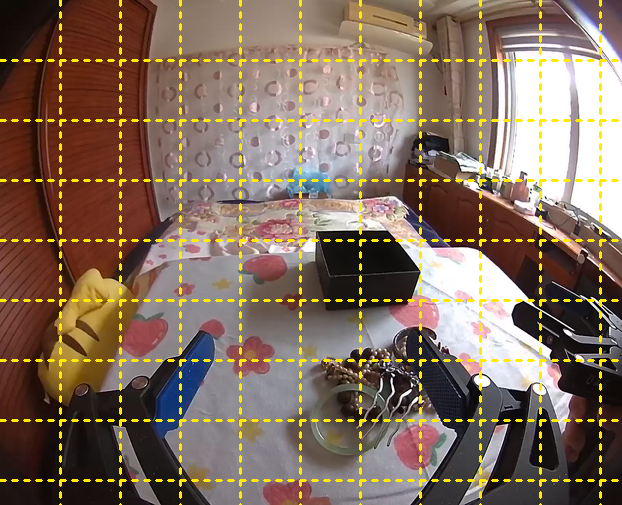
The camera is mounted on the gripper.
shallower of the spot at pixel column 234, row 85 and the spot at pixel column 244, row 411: spot at pixel column 244, row 411
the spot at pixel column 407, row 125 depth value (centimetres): 189
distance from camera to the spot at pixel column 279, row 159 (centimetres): 196
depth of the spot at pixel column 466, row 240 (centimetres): 143
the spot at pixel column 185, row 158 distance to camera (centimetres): 178
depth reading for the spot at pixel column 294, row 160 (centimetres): 199
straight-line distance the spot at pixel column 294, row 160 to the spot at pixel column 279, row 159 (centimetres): 14
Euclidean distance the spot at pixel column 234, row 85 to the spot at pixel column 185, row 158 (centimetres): 77
